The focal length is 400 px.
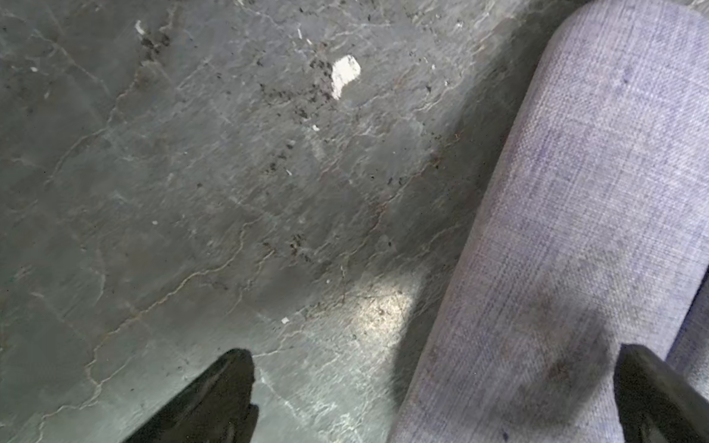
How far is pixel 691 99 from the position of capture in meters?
0.08

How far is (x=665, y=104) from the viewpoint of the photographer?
82mm

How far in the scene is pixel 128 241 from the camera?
147 mm

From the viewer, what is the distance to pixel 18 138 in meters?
0.14

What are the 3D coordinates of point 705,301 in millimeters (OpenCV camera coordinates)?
(107, 24, 108)

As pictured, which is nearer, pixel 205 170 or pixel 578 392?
pixel 578 392

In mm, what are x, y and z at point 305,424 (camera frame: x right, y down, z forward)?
(-14, 64, 158)

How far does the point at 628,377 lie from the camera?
8.8 cm

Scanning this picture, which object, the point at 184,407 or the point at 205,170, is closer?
the point at 184,407

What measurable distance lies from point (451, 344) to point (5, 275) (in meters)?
0.14

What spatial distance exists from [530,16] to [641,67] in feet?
0.13

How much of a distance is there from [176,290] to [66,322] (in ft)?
0.12

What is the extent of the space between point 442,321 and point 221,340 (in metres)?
0.08

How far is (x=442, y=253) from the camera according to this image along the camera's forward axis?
135 millimetres

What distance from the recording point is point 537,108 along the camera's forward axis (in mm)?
98

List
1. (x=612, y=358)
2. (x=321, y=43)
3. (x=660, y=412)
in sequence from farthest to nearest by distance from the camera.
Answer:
(x=321, y=43) > (x=612, y=358) > (x=660, y=412)

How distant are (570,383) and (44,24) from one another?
177 mm

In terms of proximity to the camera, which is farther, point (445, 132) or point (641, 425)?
point (445, 132)

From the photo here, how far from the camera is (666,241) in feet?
0.29

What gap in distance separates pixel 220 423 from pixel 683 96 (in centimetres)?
12.4

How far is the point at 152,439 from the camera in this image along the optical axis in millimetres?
80

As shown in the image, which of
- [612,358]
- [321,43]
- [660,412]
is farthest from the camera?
[321,43]

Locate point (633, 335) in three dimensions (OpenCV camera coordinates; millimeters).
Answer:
(71, 28, 96)
